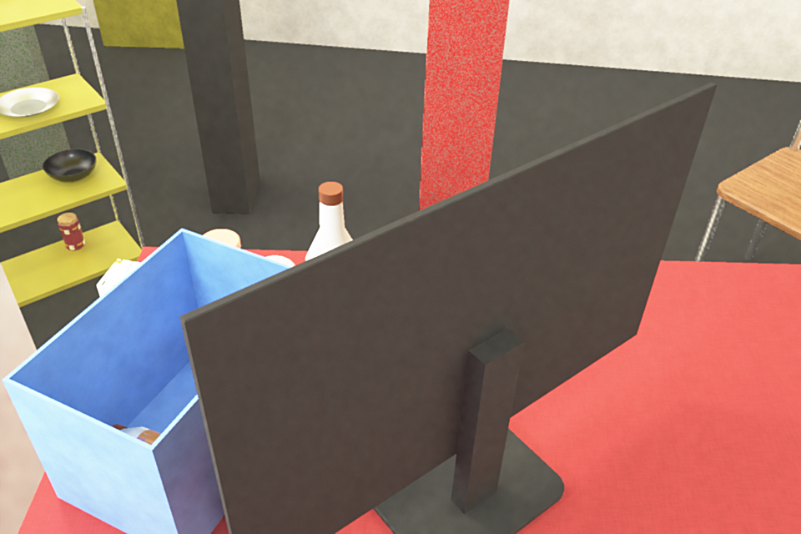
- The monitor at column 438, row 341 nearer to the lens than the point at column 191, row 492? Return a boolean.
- true
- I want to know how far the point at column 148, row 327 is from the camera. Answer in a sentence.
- I'd say 100 cm.
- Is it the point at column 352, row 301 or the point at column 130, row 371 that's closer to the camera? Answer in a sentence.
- The point at column 352, row 301 is closer to the camera.
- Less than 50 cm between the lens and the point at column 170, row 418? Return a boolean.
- false
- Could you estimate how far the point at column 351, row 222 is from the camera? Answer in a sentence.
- The camera is 285 cm from the point at column 351, row 222.
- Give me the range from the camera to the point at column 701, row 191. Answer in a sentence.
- The depth is 307 cm.
